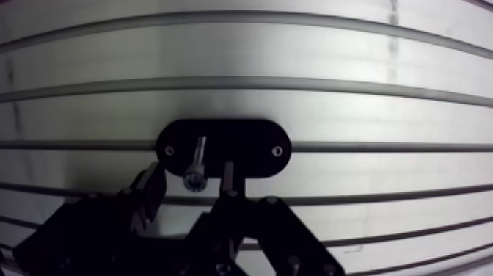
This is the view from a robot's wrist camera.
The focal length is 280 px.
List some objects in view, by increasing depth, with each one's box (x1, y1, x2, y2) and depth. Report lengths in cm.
metal bolt: [183, 137, 207, 192], 17.3 cm
black oval plate: [156, 119, 291, 178], 21.1 cm
metal bolt: [271, 146, 283, 157], 21.3 cm

